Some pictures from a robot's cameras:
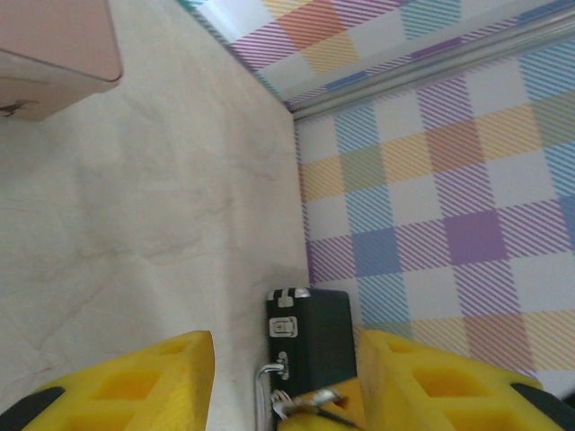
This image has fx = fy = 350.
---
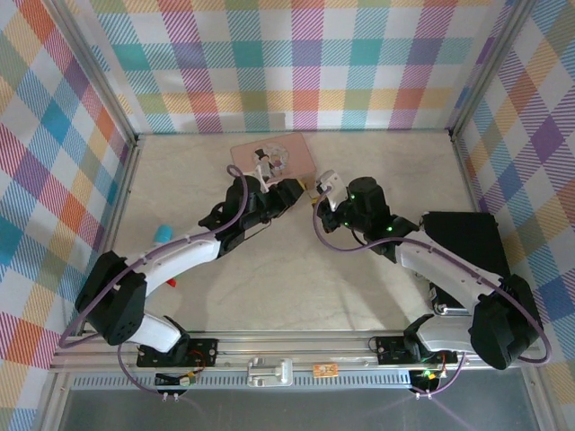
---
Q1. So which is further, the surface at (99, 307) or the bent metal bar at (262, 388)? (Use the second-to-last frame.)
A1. The bent metal bar at (262, 388) sits farther back.

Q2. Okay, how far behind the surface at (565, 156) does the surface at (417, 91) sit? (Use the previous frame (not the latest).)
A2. by 127 mm

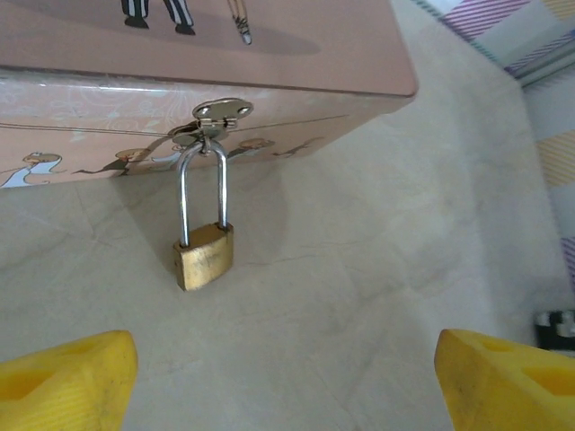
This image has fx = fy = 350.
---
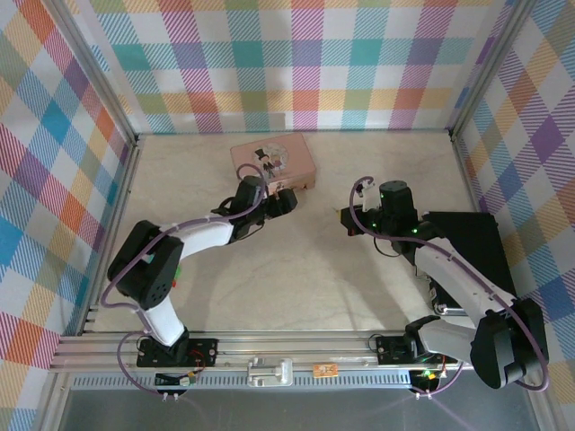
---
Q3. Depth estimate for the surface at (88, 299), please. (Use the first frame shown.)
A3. Around 275 mm.

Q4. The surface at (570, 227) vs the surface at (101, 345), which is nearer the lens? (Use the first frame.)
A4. the surface at (101, 345)

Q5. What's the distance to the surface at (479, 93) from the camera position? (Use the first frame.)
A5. Maybe 651 mm.

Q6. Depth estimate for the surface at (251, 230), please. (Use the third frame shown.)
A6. It's about 207 mm away.

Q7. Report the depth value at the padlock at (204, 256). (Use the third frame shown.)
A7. 162 mm, roughly.

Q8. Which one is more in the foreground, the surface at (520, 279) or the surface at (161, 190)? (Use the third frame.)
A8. The surface at (161, 190) is in front.

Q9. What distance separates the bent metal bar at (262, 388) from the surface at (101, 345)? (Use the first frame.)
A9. Estimated: 245 mm.

